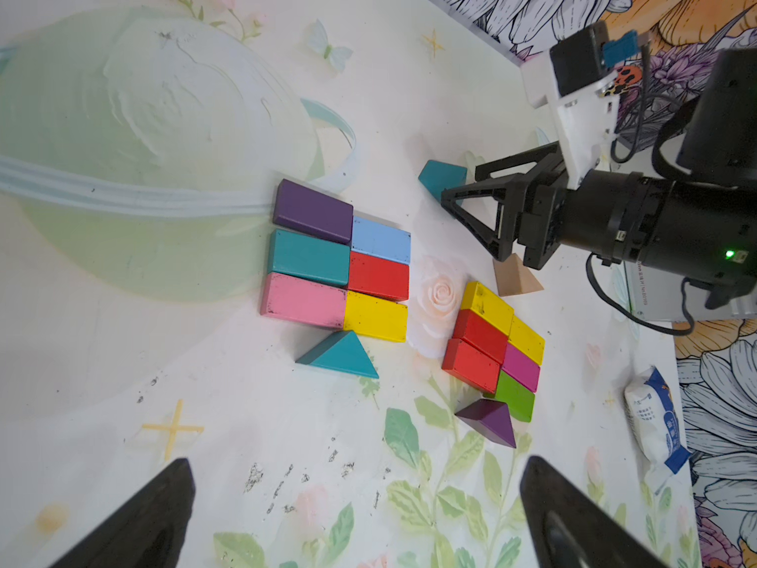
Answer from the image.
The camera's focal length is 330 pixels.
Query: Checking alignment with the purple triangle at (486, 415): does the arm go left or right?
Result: right
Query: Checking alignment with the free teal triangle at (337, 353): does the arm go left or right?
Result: left
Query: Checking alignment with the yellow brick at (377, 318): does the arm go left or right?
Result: right
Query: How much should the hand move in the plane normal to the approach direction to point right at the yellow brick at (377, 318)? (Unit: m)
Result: 0.012 metres right, then 0.053 metres down
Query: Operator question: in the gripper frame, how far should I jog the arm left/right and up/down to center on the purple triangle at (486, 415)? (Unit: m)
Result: 0.112 metres right, then 0.142 metres down
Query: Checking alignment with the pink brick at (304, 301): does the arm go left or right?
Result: left
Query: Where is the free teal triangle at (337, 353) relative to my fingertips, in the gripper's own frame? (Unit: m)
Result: 0.017 metres left, then 0.054 metres down, then 0.126 metres forward
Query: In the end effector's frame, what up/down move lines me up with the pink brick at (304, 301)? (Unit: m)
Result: 0.028 metres down
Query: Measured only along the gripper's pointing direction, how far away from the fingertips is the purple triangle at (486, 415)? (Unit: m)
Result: about 0.157 metres
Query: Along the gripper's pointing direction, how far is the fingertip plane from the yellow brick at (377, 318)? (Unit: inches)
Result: about 6.6 inches
